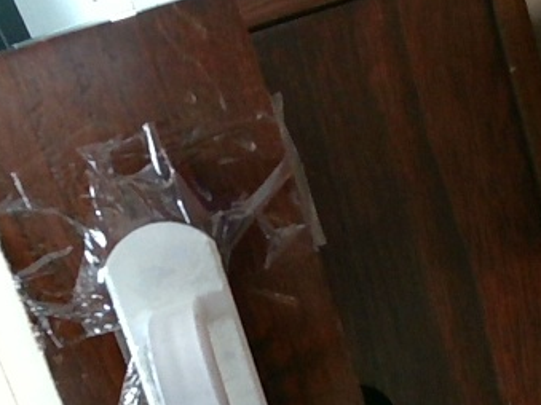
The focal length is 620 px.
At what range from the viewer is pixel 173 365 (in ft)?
0.456

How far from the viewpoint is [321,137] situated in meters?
0.251

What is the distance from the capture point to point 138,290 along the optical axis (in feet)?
0.526

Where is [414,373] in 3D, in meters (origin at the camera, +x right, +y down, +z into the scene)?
(0.062, 0.074, 0.260)

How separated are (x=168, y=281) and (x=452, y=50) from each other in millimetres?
159

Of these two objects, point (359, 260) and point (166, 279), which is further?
point (359, 260)

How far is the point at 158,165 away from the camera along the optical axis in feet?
0.562

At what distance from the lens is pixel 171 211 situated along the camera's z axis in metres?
0.171

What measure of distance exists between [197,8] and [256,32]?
0.077 meters

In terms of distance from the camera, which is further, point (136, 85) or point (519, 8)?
point (519, 8)

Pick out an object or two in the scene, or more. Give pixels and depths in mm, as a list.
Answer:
- white bar handle [181,337]: 143 mm

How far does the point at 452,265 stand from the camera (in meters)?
0.260

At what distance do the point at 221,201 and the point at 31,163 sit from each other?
0.052 meters

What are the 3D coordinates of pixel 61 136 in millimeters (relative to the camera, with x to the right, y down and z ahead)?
(-56, -17, 168)

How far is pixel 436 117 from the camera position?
255 millimetres

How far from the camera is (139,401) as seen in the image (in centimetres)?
17.3

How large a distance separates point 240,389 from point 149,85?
0.085 m
